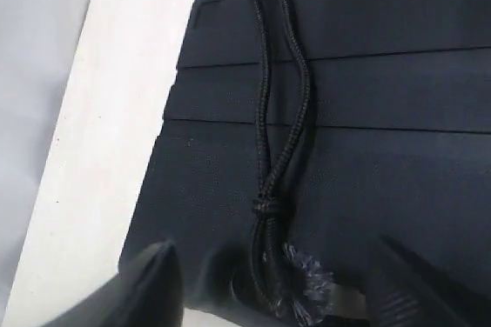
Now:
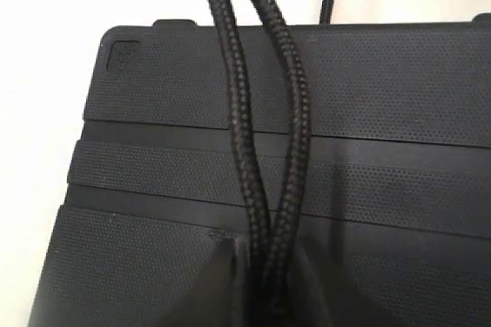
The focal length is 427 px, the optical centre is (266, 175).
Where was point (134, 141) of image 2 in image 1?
[213, 80]
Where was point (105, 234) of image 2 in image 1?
[187, 155]
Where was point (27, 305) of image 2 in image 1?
hidden
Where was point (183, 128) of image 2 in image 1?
[250, 65]
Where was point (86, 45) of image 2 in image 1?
hidden
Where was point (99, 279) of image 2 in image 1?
[181, 190]
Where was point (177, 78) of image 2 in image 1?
[248, 25]
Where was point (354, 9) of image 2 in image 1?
out of view
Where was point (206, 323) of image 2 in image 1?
on the gripper
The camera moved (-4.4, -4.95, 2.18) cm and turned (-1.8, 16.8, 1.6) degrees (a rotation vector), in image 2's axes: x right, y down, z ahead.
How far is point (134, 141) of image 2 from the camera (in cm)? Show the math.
Same point in image 1: (213, 80)
Lens distortion: small
Without the rotation = (213, 80) rotated by (1.8, -16.8, -1.6) degrees = (73, 60)
Disparity in y = 60 - 141 = -81 px
Pixels from centre = 60 - 175 = -115 px
Depth = (focal length * move down - pixels from centre * move ahead) / disparity = (427 * (-4.95) - (-115) * 2.18) / (-81) = (-2113.65 - (-250.7)) / (-81) = -1862.95 / (-81) = 23.0 cm
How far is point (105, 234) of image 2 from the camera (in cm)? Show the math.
Same point in image 1: (187, 155)
Lens distortion: small
Without the rotation = (187, 155) rotated by (1.8, -16.8, -1.6) degrees = (45, 143)
Disparity in y = 143 - 234 = -91 px
Pixels from centre = 143 - 175 = -32 px
Depth = (focal length * move down - pixels from centre * move ahead) / disparity = (427 * (-4.95) - (-32) * 2.18) / (-91) = (-2113.65 - (-69.76)) / (-91) = -2043.89 / (-91) = 22.5 cm
